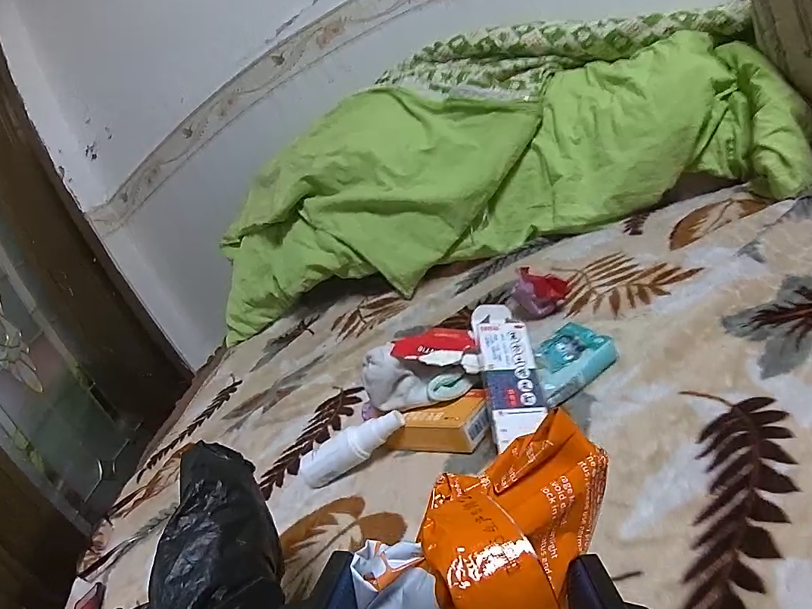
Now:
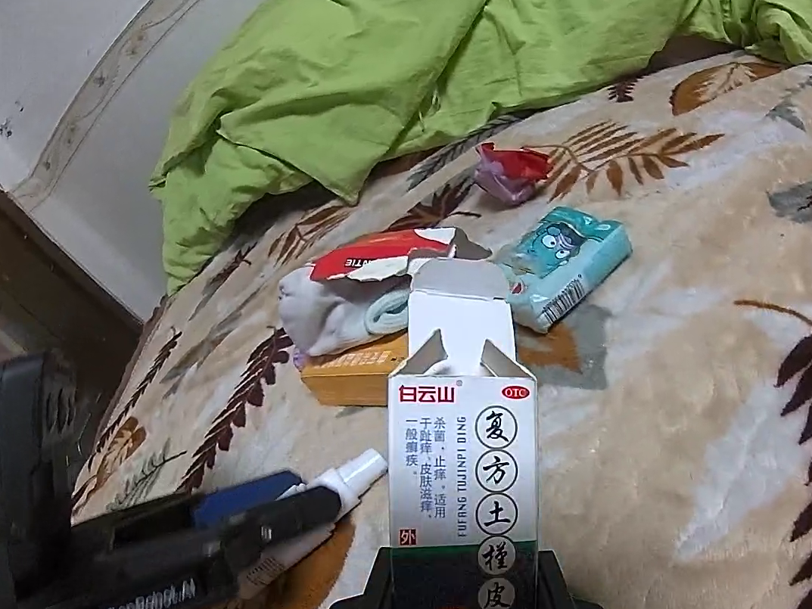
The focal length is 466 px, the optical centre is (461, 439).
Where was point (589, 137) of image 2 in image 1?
[602, 266]
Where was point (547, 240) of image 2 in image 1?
[559, 346]
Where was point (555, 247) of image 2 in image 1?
[564, 352]
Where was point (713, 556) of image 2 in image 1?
[643, 535]
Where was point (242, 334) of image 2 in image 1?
[310, 389]
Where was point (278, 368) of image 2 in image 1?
[344, 419]
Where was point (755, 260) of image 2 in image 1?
[700, 365]
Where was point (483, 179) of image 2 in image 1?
[518, 295]
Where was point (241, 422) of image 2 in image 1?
[308, 455]
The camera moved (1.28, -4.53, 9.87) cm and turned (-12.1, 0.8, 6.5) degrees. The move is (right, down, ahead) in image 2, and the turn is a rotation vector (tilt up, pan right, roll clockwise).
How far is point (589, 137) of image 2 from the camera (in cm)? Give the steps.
Same point in image 1: (602, 266)
Lens distortion: too large to triangulate
Depth ≈ 32.6 cm
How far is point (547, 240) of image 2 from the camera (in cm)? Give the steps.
Same point in image 1: (559, 346)
Lens distortion: too large to triangulate
Depth ≈ 23.3 cm
